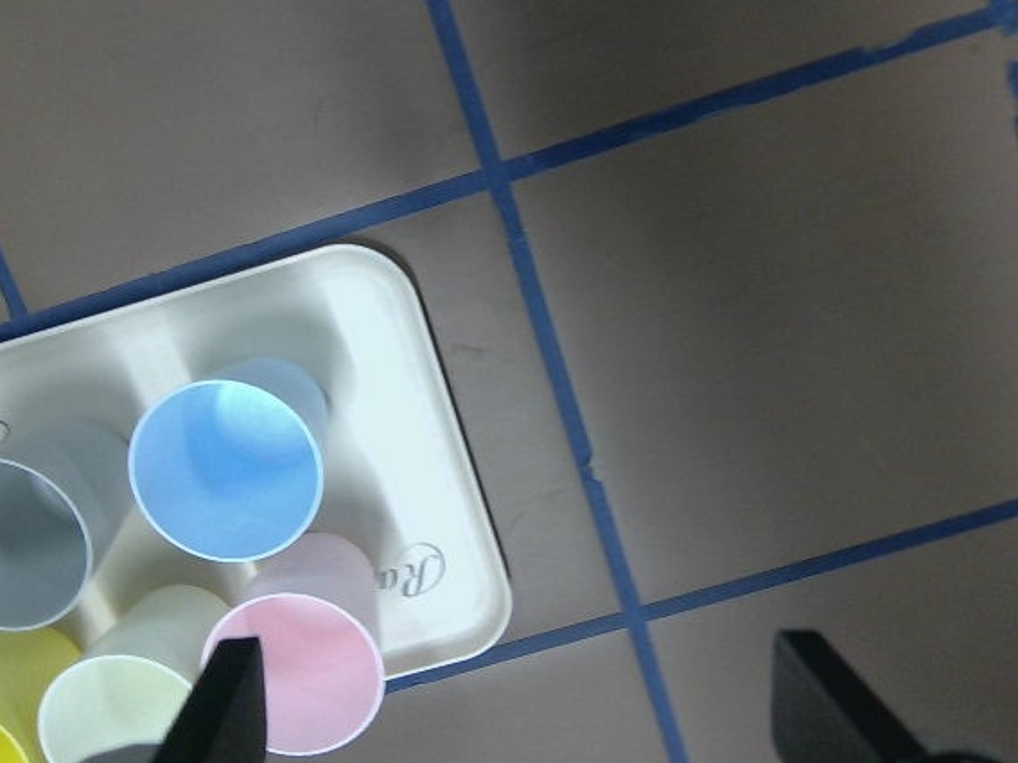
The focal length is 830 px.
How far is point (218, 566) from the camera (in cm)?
42.6
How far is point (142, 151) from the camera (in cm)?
38.7
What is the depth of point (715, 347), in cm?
40.6
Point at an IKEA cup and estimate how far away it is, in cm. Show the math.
Location: (318, 596)
Edge pixels: (260, 573), (367, 724)
Apparent size = √((367 - 260)² + (724 - 573)²) = 185 px
True size ≈ 7.8 cm
Distance = focal length · true size / apparent size = 830 · 7.8 / 185 = 35.0 cm
